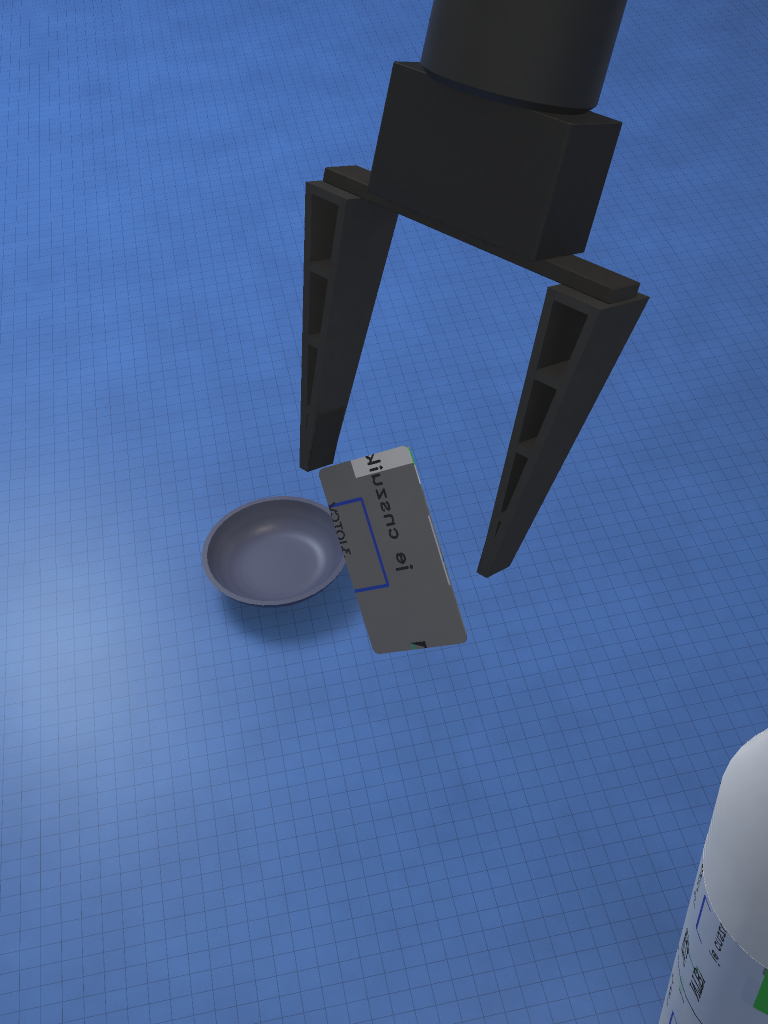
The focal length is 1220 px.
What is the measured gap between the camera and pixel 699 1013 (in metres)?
0.43

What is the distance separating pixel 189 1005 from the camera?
0.53 m

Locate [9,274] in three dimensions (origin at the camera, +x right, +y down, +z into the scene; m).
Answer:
(-0.288, -0.182, 0.939)

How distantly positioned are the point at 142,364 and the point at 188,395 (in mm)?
51

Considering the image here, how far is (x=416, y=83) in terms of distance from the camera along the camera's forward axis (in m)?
0.43

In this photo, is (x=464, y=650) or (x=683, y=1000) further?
(x=464, y=650)

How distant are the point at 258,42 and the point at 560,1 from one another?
88.2cm

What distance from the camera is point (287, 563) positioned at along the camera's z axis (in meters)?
0.71

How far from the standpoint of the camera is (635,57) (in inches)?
44.59

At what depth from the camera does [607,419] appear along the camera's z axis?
784mm

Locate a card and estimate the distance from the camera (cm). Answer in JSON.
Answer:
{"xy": [392, 552], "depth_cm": 52.2}

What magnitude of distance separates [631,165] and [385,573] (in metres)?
0.60

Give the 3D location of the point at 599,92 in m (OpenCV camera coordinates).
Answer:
(0.074, -0.145, 0.422)

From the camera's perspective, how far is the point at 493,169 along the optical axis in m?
0.42

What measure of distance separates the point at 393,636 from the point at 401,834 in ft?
0.37

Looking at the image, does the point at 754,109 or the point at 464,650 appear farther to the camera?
the point at 754,109

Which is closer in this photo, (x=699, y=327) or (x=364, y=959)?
(x=364, y=959)

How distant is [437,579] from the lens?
0.51 meters
